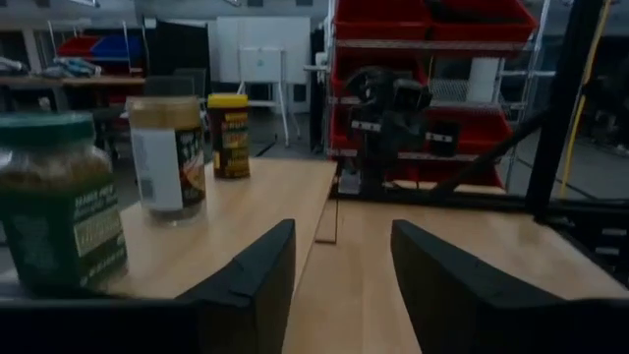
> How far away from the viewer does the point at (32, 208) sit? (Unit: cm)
15.7 cm
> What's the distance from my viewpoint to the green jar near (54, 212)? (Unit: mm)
159 mm
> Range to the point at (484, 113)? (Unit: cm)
213.5 cm
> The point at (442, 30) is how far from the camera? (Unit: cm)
179.8 cm
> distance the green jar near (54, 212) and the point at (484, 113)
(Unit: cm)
238.9 cm
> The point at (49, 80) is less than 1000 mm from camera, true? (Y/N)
N
